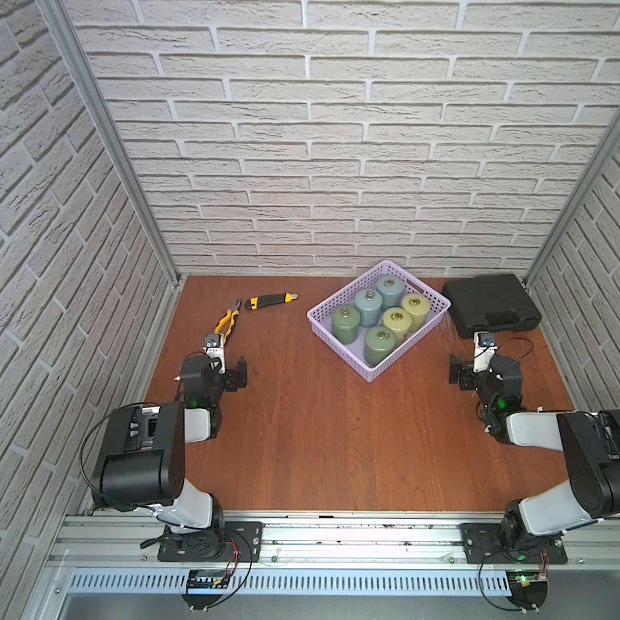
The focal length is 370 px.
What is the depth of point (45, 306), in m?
0.705
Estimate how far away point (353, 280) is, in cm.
110.9
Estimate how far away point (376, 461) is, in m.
0.866
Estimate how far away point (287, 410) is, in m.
0.940
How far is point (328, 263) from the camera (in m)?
1.231
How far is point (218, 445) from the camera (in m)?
0.882
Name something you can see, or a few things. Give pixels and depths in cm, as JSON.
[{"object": "black plastic tool case", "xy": [486, 304], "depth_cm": 109.7}, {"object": "yellow black utility knife", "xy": [266, 299], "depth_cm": 115.4}]
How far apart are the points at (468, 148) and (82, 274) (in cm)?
94.9
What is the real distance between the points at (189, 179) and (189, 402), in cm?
60.1
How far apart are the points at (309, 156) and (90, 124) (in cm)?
49.9
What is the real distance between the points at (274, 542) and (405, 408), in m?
0.422
